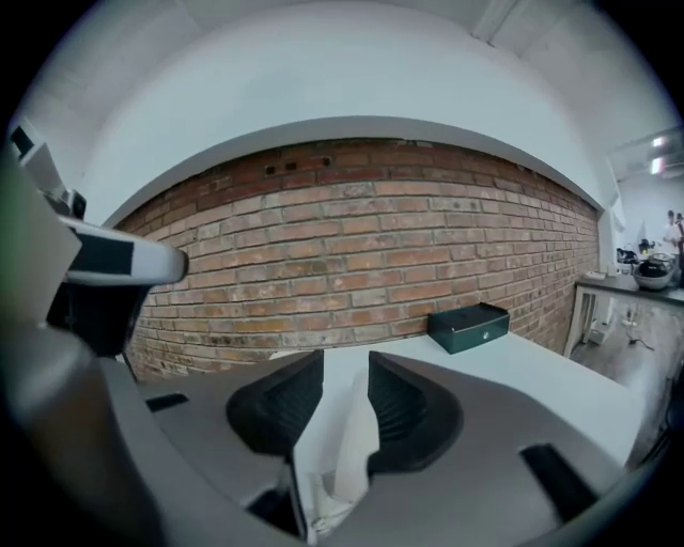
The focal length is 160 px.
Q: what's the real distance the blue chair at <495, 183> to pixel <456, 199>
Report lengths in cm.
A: not in the image
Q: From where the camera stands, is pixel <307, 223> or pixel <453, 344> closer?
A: pixel <453, 344>
